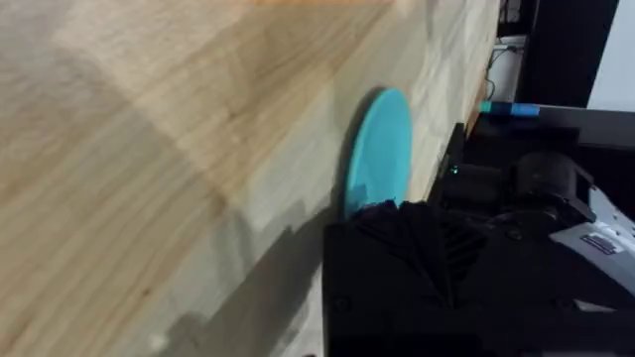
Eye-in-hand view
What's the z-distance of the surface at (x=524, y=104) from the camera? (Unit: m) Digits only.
1.912
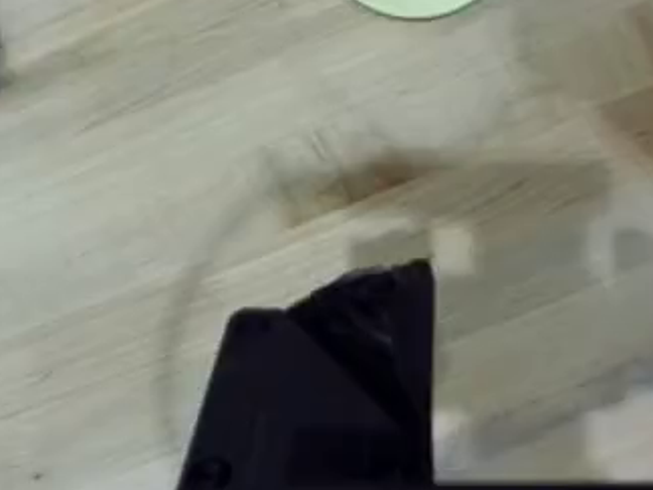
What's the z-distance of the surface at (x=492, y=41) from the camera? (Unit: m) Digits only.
0.398
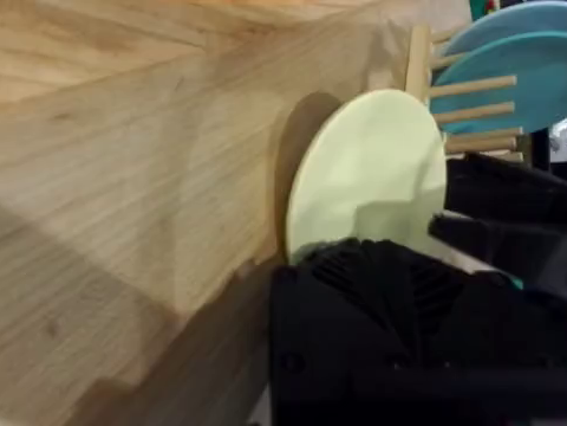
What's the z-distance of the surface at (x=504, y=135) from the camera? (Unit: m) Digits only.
0.350
